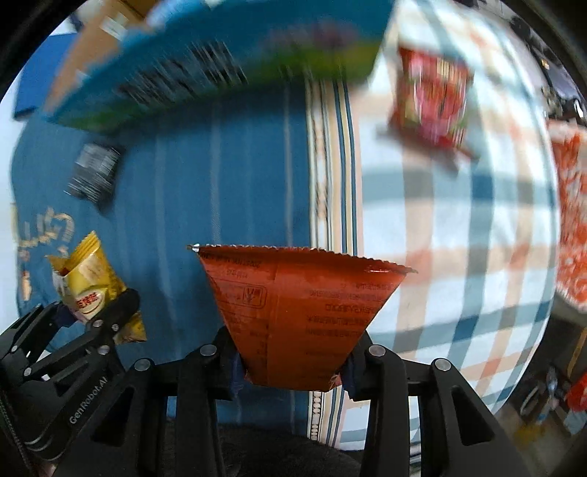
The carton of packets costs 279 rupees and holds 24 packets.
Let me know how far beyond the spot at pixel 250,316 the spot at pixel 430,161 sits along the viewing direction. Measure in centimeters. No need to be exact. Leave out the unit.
10
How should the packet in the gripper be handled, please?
Please hold it gently but securely, so the wrapper isn't crushed or torn.
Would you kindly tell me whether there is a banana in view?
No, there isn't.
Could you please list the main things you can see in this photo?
I can see some shiny packets, a cloth with plain and checked areas, an open box and black gripper parts.
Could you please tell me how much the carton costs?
The carton costs 279 rupees.
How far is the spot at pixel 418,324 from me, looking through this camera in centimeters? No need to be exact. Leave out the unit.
19
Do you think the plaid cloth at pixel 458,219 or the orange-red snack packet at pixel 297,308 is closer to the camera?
orange-red snack packet
